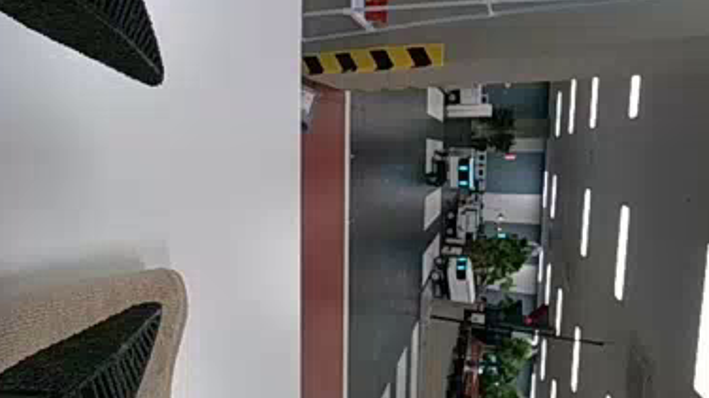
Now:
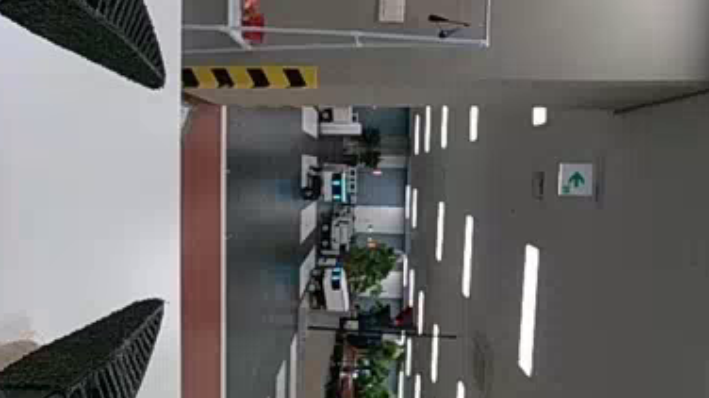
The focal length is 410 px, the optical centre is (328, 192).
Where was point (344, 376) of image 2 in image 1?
[468, 370]
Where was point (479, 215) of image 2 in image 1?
[639, 206]
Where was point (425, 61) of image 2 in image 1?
[573, 25]
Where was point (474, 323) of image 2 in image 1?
[628, 331]
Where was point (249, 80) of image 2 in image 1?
[373, 62]
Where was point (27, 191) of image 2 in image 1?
[154, 169]
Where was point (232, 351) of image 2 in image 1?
[354, 333]
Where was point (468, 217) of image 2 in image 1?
[623, 208]
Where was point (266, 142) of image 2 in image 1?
[390, 127]
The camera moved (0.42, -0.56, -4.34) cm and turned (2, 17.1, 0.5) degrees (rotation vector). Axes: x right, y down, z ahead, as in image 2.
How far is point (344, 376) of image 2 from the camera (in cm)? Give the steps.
In image 1: (468, 370)
Lens distortion: small
Without the rotation = (468, 370) rotated by (-2, -17.1, -0.5) degrees = (343, 376)
Shift in x = 343 - 344 = -1 px, too small to triangulate
Depth by eye ≈ 1094.5 cm
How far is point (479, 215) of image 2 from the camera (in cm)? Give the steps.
In image 1: (639, 206)
Lens distortion: small
Without the rotation = (639, 206) rotated by (-2, -17.1, -0.5) degrees = (478, 215)
Shift in x = 478 - 479 = -1 px, too small to triangulate
Depth by eye ≈ 578.7 cm
